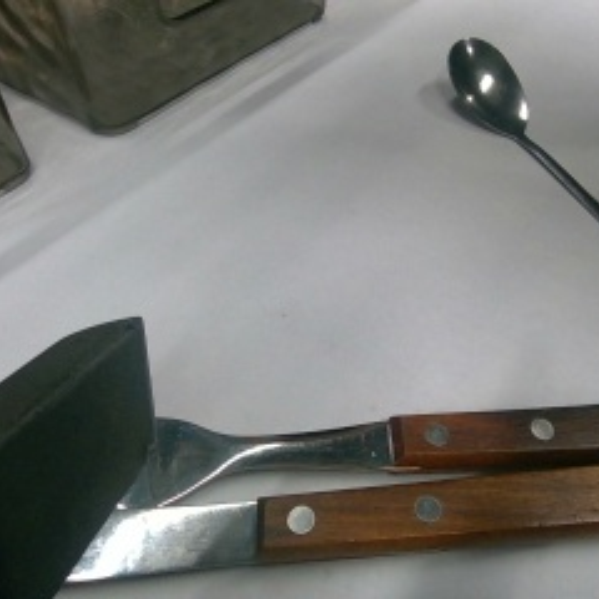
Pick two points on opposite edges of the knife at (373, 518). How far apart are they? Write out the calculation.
True size ~ 1.4 cm
Edges: (371, 487), (377, 554)
Apparent size = sqrt((377 - 371)**2 + (554 - 487)**2) = 67 px
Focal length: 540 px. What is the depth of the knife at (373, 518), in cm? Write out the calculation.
Depth = focal length * true size / apparent size = 540 * 1.4 / 67 = 11.3 cm
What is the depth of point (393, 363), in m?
0.154
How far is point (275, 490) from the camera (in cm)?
12.9
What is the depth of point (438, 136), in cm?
22.9
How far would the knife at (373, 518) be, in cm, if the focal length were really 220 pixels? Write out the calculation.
Depth = focal length * true size / apparent size = 220 * 1.4 / 67 = 4.6 cm
